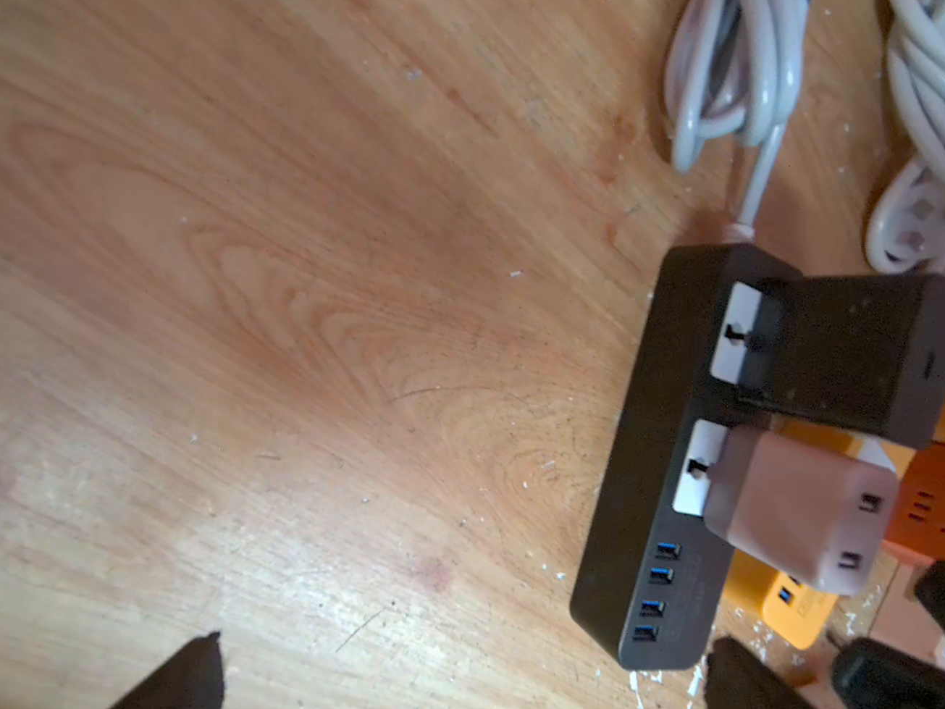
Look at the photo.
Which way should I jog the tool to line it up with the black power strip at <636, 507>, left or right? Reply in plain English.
I'd say right.
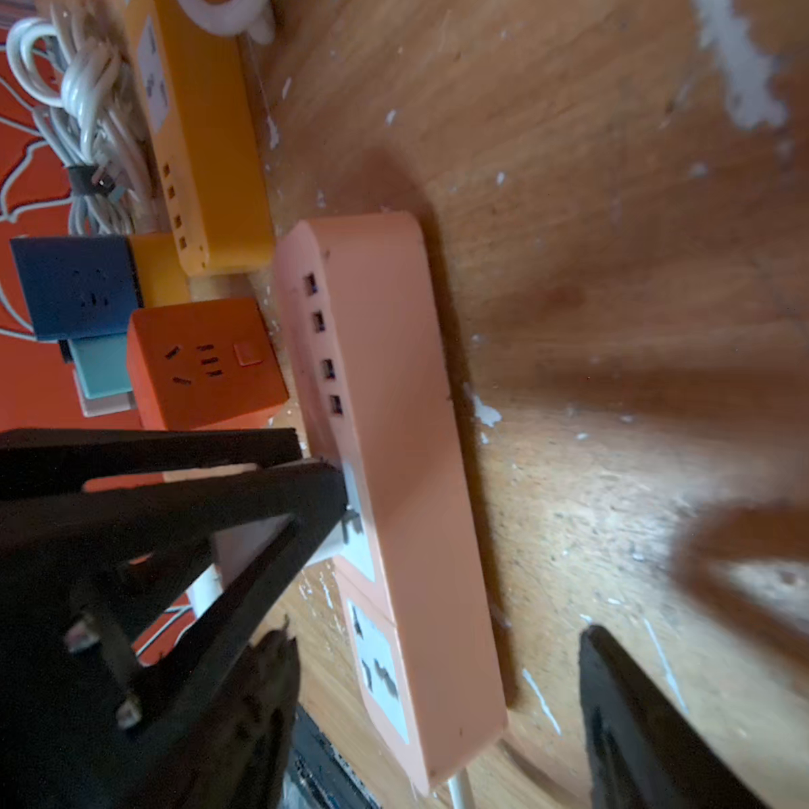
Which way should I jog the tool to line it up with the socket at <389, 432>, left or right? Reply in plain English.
I'd say left.
